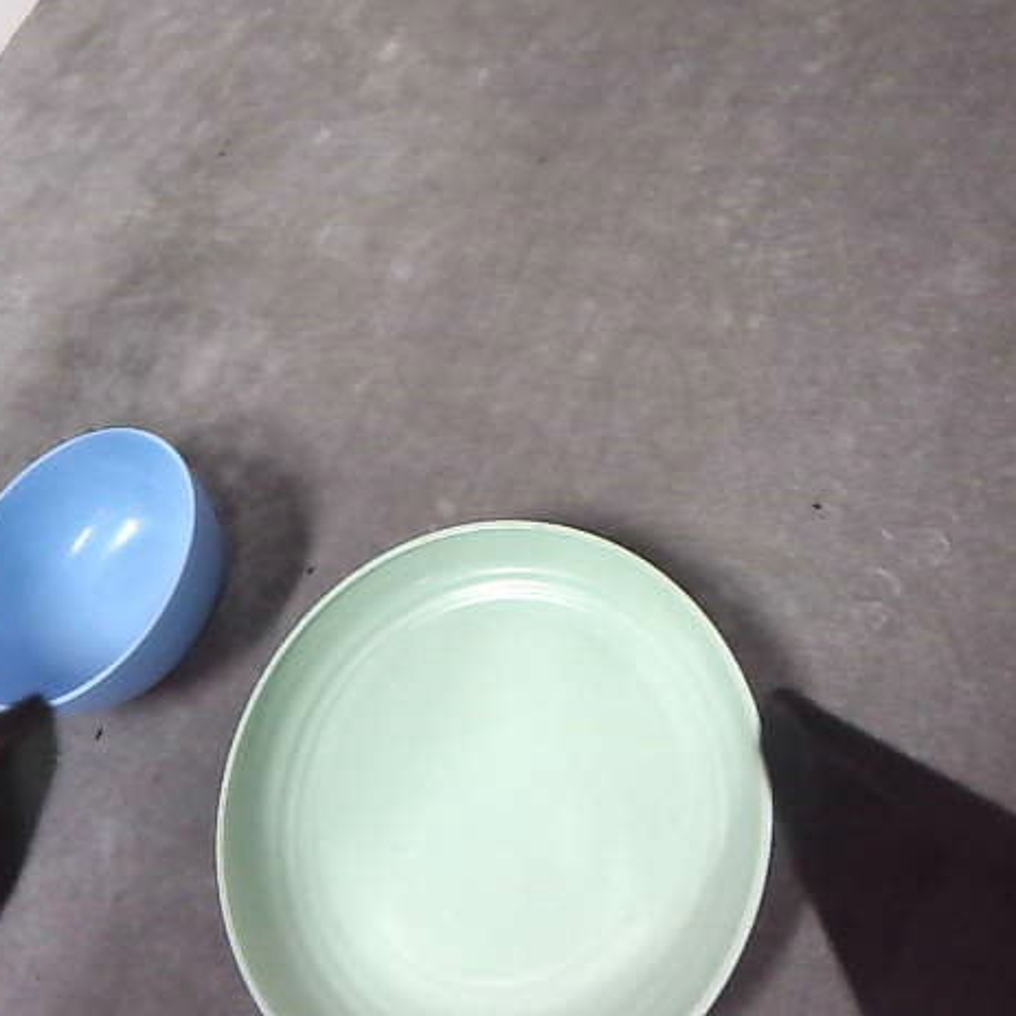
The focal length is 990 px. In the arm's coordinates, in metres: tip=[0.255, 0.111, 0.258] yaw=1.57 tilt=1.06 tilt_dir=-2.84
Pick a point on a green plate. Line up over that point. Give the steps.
Green plate: at (494, 797)
Where the gripper would land: (774, 1001)
Gap right in the image ≈ -0.081 m
Gap up in the image ≈ 0.069 m
Image right, in the arm's axes = (cos(yaw), sin(yaw)) = (cos(1.57), sin(1.57)) = (0.001, 1.000)
Image up, in the arm's axes = (-sin(yaw), cos(yaw)) = (-1.000, 0.001)
Move = gap right * image right + gap up * image up = -0.081 * (0.001, 1.000) + 0.069 * (-1.000, 0.001) = (-0.069, -0.081) m
Target = tip + move = (0.255, 0.111) + (-0.069, -0.081) = (0.186, 0.030) m
Length of the move = sqrt((-0.069)^2 + (-0.081)^2) = 0.106 m
Lined up to begin with (within 0.02 m)? 0.106 >= 0.02, so no
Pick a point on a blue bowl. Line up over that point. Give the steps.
Blue bowl: at (91, 567)
Where the gripper would land: (774, 1001)
Gap right in the image ≈ -0.285 m
Gap up in the image ≈ 0.208 m
Image right, in the arm's axes = (cos(yaw), sin(yaw)) = (cos(1.57), sin(1.57)) = (0.001, 1.000)
Image up, in the arm's axes = (-sin(yaw), cos(yaw)) = (-1.000, 0.001)
Move = gap right * image right + gap up * image up = -0.285 * (0.001, 1.000) + 0.208 * (-1.000, 0.001) = (-0.208, -0.285) m
Target = tip + move = (0.255, 0.111) + (-0.208, -0.285) = (0.047, -0.174) m
Length of the move = sqrt((-0.208)^2 + (-0.285)^2) = 0.353 m
Lined up to begin with (within 0.02 m)? 0.353 >= 0.02, so no
